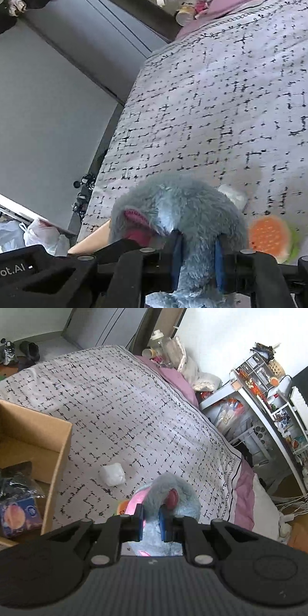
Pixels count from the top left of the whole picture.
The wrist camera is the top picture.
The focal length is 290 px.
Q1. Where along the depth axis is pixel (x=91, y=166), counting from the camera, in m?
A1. 1.692 meters

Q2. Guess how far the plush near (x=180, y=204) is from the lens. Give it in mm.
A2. 139 millimeters

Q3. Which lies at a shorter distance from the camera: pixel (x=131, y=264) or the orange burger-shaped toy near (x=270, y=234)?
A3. pixel (x=131, y=264)

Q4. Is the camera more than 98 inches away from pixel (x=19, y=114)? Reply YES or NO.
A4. NO

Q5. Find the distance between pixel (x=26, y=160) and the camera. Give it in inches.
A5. 55.9 inches

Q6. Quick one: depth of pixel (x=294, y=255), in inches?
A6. 9.8 inches

